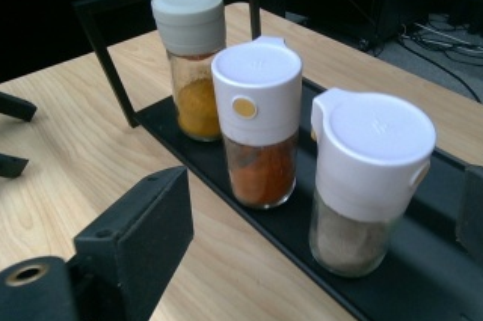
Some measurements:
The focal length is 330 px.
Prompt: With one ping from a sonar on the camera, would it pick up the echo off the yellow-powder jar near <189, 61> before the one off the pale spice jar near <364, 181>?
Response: no

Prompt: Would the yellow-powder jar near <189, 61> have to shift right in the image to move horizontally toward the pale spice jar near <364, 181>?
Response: yes

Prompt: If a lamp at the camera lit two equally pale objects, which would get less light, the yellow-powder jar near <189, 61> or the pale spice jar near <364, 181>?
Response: the yellow-powder jar

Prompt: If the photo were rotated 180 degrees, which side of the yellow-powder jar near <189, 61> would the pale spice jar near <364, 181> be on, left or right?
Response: left

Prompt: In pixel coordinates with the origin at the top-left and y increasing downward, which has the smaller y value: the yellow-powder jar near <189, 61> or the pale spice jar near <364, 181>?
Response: the yellow-powder jar

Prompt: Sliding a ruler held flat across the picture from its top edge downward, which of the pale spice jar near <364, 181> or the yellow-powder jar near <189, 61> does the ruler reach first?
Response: the yellow-powder jar

